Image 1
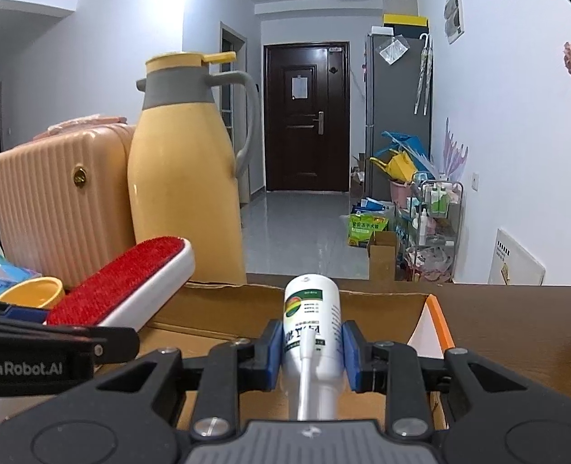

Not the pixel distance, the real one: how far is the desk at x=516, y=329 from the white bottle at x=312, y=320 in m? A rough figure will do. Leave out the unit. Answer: 0.33
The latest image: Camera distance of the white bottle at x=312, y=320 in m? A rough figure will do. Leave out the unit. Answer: 0.13
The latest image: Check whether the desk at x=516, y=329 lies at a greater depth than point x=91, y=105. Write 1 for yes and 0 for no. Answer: 0
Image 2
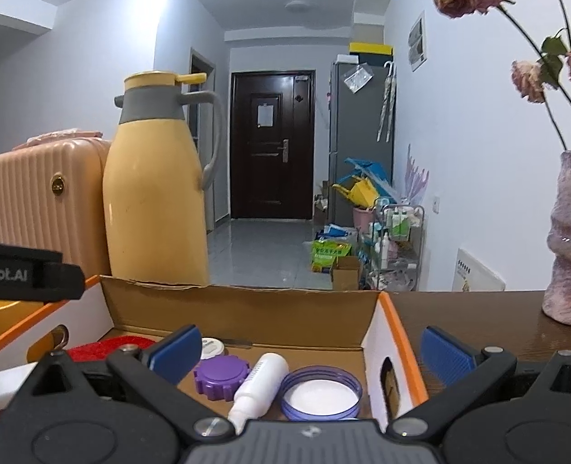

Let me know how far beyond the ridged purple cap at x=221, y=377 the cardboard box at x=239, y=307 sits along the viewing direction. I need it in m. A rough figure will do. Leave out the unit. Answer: 0.07
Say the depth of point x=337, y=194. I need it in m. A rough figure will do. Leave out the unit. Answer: 2.94
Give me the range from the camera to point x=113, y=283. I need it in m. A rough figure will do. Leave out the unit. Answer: 0.36
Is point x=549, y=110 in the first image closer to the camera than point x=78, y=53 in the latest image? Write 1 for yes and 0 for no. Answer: 1
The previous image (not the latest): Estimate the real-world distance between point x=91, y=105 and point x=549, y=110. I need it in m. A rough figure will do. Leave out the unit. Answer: 3.35
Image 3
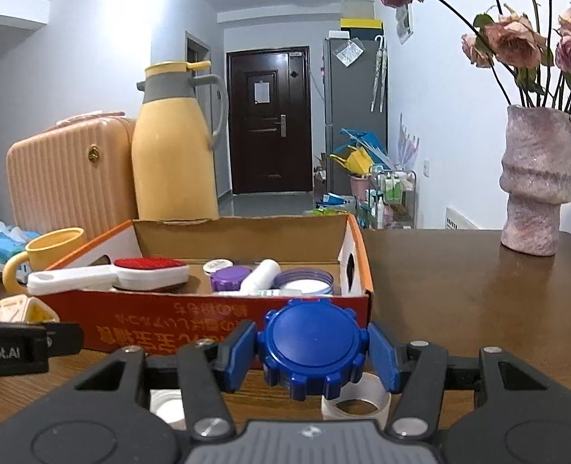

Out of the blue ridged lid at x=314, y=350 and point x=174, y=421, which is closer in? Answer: blue ridged lid at x=314, y=350
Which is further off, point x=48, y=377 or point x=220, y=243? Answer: point x=220, y=243
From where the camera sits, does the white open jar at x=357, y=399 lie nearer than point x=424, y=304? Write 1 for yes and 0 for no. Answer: 1
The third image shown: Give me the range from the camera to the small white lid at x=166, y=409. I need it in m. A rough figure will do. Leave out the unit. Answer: 0.20
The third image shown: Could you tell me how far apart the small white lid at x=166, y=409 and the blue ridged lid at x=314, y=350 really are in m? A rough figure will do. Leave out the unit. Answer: 0.14
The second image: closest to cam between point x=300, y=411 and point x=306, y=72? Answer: point x=300, y=411
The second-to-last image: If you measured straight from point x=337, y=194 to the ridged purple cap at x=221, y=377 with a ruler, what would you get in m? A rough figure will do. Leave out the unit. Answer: 2.76
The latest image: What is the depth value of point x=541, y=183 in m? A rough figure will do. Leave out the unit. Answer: 0.40
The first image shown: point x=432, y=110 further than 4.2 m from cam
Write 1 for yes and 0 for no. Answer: 0
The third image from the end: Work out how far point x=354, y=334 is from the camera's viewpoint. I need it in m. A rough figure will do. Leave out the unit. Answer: 0.12
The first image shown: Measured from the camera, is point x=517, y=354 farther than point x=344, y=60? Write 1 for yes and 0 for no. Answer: 0
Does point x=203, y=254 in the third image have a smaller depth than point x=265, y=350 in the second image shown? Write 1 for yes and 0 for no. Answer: 0
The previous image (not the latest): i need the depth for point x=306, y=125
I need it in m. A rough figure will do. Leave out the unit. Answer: 4.44
